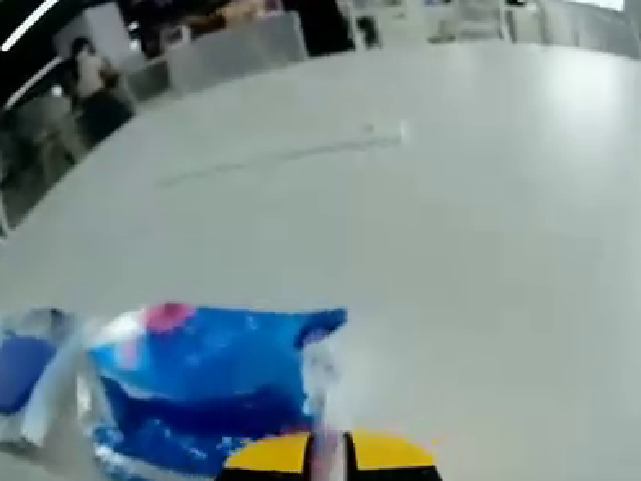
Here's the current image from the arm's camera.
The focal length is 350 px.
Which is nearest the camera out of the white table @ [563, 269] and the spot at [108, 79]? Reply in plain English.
The white table @ [563, 269].
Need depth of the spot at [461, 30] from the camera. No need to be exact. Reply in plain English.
243 cm, roughly.
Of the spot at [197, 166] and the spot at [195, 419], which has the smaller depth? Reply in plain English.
That would be the spot at [195, 419].
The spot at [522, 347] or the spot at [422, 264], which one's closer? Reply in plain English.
The spot at [522, 347] is in front.
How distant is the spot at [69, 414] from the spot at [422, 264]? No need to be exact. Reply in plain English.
Straight line: 24 cm.
